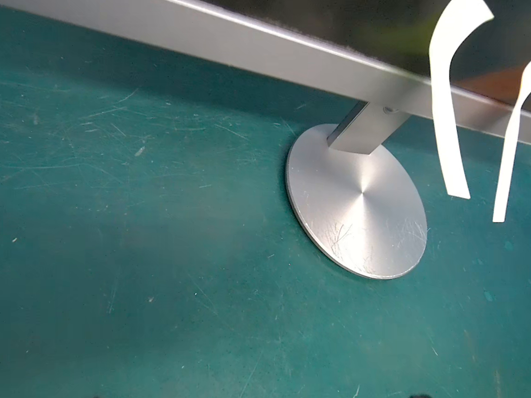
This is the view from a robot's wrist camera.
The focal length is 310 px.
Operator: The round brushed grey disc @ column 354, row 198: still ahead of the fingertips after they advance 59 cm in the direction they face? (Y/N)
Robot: N
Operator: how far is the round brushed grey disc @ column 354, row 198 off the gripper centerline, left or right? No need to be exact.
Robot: Right 11 cm
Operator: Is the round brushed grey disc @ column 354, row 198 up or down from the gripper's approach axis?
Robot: Down
